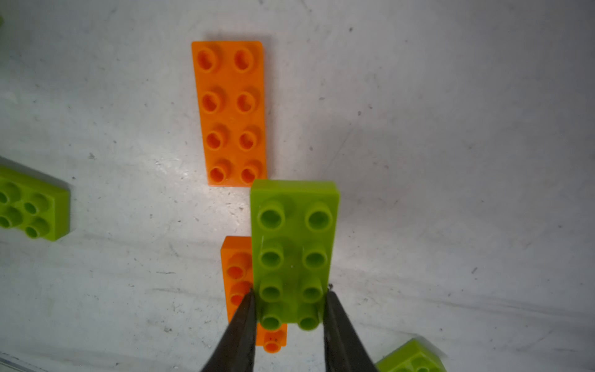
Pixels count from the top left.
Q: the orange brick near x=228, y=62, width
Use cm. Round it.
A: 3 cm
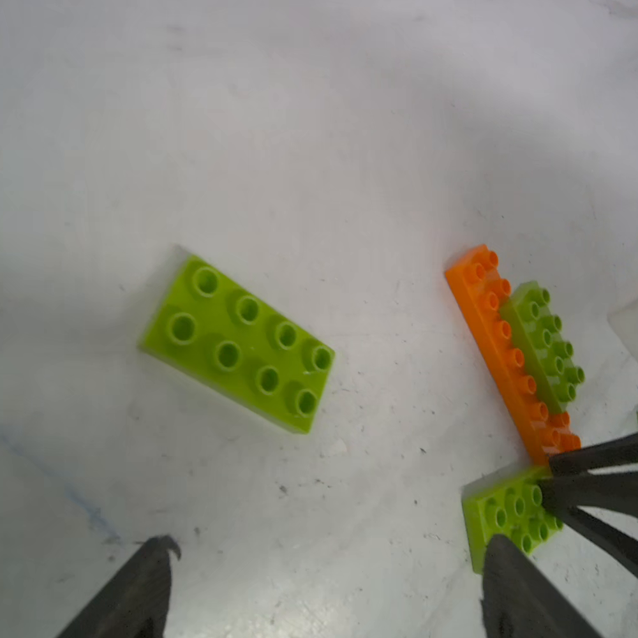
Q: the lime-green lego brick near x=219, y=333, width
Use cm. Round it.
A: 3 cm
